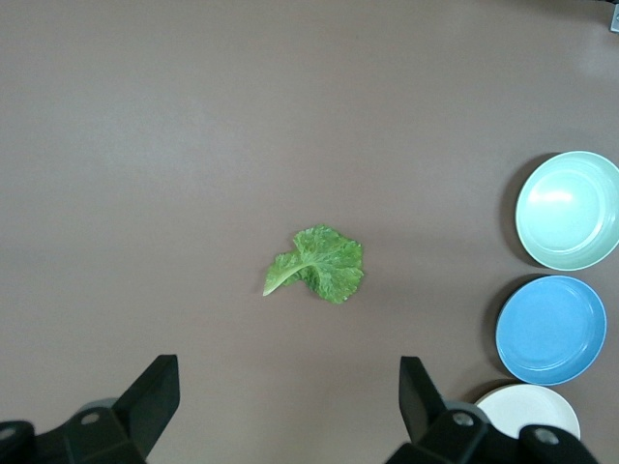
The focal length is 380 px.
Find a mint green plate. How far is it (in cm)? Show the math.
Position in the image: (568, 200)
Edges: (567, 153), (567, 270)
Apparent size = 270 − 153 = 117 px
Actual size ≈ 19.7 cm
Depth = focal length × actual size / apparent size = 380 × 19.7 / 117 = 64.0 cm
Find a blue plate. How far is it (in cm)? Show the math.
Position in the image: (551, 328)
Edges: (551, 275), (551, 384)
Apparent size = 384 − 275 = 109 px
Actual size ≈ 19.8 cm
Depth = focal length × actual size / apparent size = 380 × 19.8 / 109 = 69.0 cm
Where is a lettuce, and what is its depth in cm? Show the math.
Position in the image: (325, 260)
Edges: (276, 258), (360, 267)
Apparent size = √((360 − 276)² + (267 − 258)²) = 84 px
Actual size ≈ 13.9 cm
Depth = focal length × actual size / apparent size = 380 × 13.9 / 84 = 62.9 cm
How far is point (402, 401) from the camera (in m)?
0.146
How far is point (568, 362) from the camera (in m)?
0.670
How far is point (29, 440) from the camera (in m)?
0.099
